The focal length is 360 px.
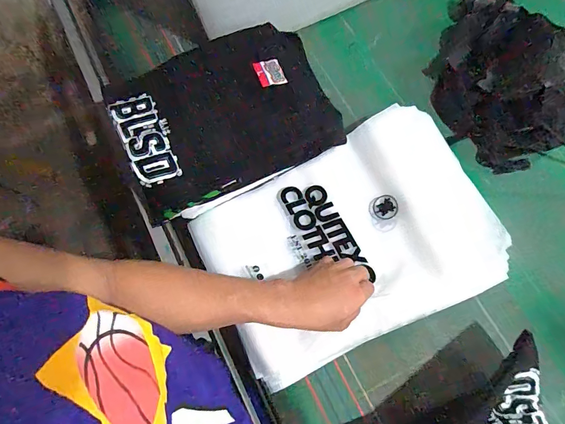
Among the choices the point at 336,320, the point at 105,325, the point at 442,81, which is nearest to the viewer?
the point at 105,325

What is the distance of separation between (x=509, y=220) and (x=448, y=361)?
245 millimetres

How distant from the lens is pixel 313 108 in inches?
20.94

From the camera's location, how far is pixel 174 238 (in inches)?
21.68

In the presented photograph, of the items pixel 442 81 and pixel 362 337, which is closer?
pixel 362 337

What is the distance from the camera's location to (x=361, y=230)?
537 mm

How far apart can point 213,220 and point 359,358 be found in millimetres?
302

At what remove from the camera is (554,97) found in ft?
1.872

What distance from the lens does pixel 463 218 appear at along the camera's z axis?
1.700ft

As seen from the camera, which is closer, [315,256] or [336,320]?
[336,320]

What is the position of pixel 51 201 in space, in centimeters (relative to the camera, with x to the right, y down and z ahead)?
(-32.1, -1.5, 49.9)

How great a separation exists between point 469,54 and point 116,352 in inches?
28.05

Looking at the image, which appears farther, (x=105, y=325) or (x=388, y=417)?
(x=388, y=417)

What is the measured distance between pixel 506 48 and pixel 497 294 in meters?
0.417

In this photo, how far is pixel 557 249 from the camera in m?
0.556

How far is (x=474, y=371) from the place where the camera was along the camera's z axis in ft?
1.601

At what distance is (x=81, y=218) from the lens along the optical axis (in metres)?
0.520

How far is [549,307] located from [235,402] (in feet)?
1.557

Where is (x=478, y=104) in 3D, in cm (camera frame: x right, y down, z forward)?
(33.3, -18.2, 61.1)

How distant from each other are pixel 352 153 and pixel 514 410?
1.326 ft

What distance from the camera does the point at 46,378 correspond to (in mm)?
211

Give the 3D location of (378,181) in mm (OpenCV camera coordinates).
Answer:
(146, -46, 544)

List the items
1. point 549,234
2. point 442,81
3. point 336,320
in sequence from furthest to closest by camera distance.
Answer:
point 442,81, point 549,234, point 336,320
